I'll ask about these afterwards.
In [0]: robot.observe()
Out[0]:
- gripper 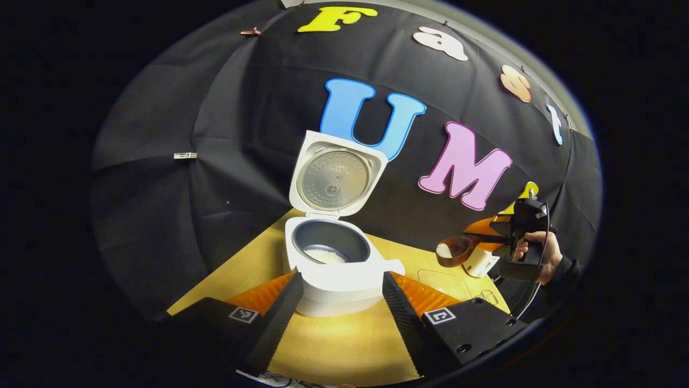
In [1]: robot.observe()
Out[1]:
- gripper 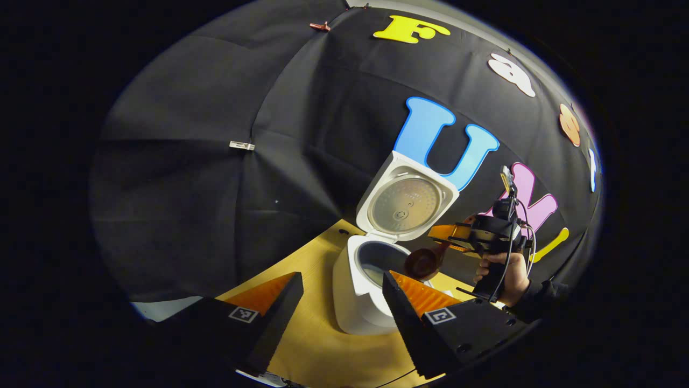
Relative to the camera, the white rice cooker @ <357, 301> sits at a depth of 24.5 cm.
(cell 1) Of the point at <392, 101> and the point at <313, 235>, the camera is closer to the point at <392, 101>.
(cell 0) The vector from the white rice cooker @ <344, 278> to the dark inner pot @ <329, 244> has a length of 26.7 cm.
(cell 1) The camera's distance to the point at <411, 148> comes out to 50.3 cm.
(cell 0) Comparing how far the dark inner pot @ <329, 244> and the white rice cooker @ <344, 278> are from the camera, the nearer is the white rice cooker.
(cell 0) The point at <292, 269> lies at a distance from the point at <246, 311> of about 23.5 cm.
